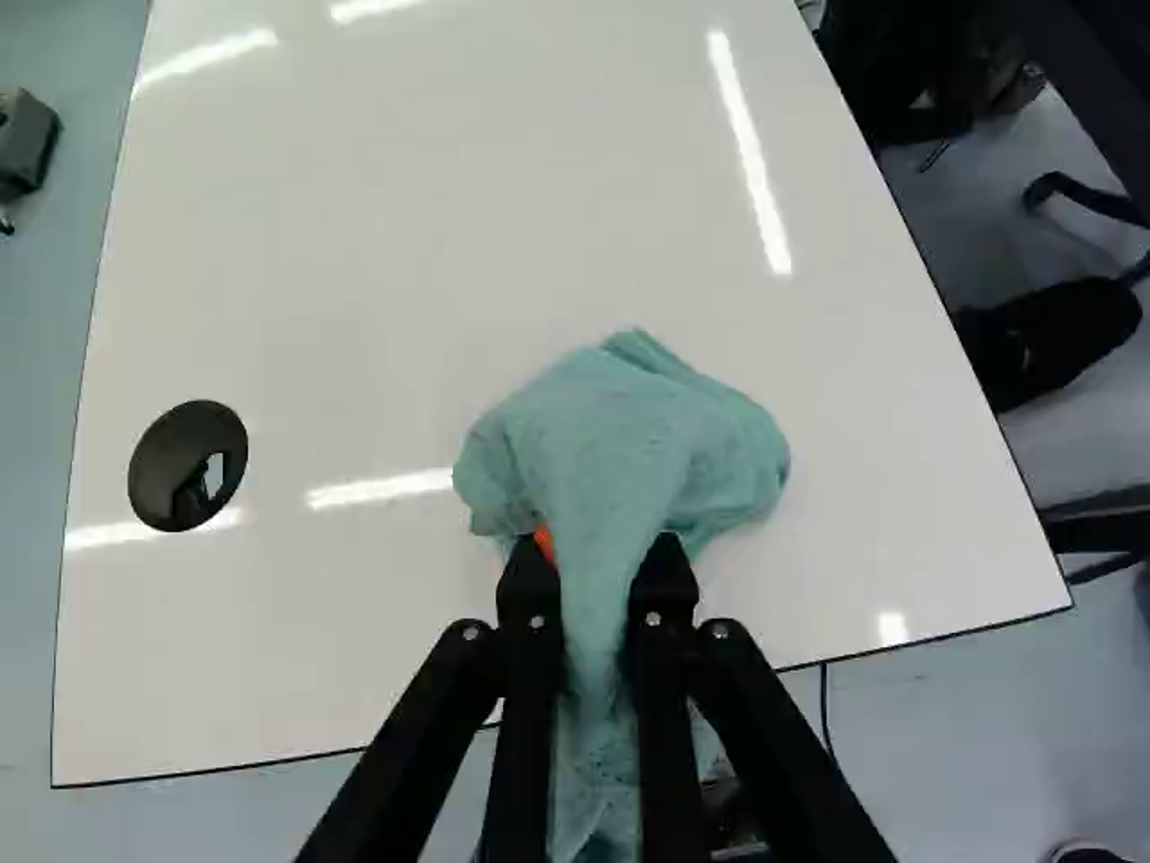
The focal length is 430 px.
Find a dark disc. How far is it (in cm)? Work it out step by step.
Location: (185, 464)
Endpoints: (137, 516), (237, 416)
Size in pixels = √((237 − 137)² + (516 − 416)²) = 141 px
Actual size ≈ 8.7 cm
Depth = focal length × actual size / size in pixels = 430 × 8.7 / 141 = 26.5 cm
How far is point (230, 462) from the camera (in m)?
0.276
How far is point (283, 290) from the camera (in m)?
0.303
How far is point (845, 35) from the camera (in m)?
1.002
